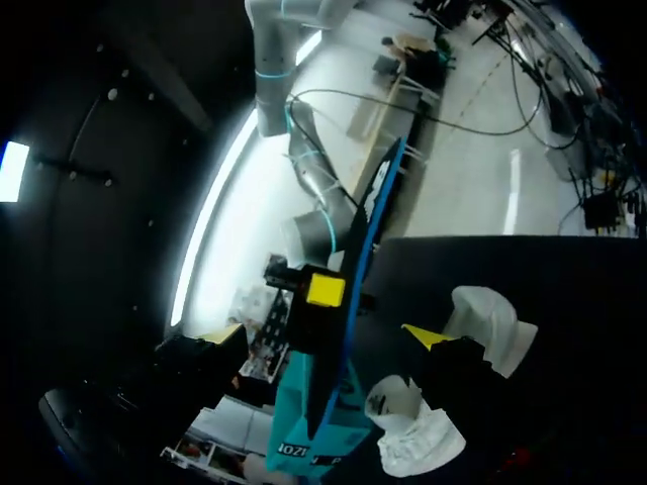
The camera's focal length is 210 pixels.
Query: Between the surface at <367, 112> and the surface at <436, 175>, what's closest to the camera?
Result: the surface at <436, 175>
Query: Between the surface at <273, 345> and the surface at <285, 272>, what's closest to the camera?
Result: the surface at <285, 272>
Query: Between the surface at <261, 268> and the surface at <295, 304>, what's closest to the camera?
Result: the surface at <295, 304>
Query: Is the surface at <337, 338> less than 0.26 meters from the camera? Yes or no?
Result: yes
